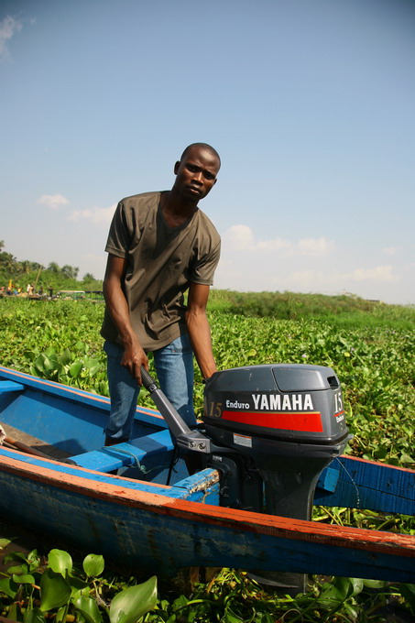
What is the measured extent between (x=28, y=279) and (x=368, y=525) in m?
52.4

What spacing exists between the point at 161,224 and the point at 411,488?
1.70 meters

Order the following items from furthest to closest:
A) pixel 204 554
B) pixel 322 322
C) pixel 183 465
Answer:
pixel 322 322 > pixel 183 465 > pixel 204 554

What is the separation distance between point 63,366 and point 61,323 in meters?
5.16

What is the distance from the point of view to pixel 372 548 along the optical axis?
136cm

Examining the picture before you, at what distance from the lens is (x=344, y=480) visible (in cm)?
218

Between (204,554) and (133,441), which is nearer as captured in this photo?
(204,554)

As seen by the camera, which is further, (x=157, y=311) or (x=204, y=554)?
(x=157, y=311)

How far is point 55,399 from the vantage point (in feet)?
12.1

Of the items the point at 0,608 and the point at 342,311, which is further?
the point at 342,311

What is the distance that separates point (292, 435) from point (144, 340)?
3.57ft

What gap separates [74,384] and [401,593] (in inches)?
145

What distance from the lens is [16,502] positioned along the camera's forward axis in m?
2.27

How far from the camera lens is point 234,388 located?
184 cm

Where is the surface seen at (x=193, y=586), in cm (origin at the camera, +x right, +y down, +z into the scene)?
(-6, 112, 188)

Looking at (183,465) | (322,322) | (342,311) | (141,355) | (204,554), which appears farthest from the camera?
(342,311)

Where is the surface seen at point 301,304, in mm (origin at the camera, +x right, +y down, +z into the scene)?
(4602, -335, 22516)

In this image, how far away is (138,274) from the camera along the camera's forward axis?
2434mm

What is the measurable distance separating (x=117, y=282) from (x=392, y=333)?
12.2m

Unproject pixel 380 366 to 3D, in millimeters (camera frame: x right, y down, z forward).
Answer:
(2366, 757, 6309)

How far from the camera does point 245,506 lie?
1852mm

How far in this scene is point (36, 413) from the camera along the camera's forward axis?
376cm

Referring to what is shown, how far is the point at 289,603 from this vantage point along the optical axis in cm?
181
